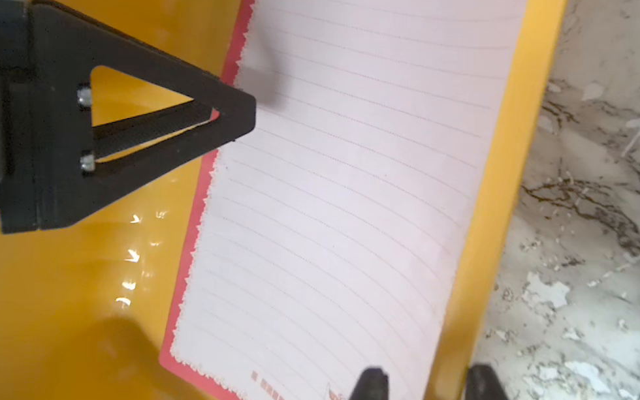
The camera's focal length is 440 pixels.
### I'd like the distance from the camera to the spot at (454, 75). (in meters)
0.157 meters

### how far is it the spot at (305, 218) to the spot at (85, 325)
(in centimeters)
16.1 centimeters

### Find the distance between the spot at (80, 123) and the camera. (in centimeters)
15.1 centimeters

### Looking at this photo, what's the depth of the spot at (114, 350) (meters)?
0.295 meters

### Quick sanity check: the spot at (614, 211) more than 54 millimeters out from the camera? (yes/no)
yes

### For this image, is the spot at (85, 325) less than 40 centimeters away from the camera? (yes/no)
yes

